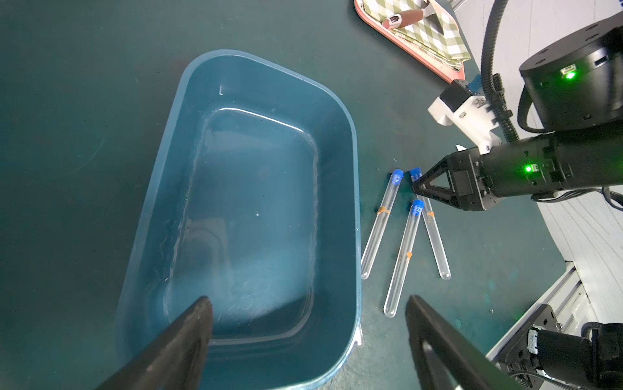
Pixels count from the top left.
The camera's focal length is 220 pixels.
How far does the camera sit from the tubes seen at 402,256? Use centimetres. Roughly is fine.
About 29 cm.
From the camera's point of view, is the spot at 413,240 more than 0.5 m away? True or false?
False
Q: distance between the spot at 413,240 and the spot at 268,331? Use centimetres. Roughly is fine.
Roughly 22 cm in a straight line.
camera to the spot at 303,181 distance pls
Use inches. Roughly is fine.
10 in or so.
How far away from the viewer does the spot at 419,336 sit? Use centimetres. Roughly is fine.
That's 9 cm.
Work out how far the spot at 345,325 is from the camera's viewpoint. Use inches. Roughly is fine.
The camera is 7 in from the spot at 345,325.
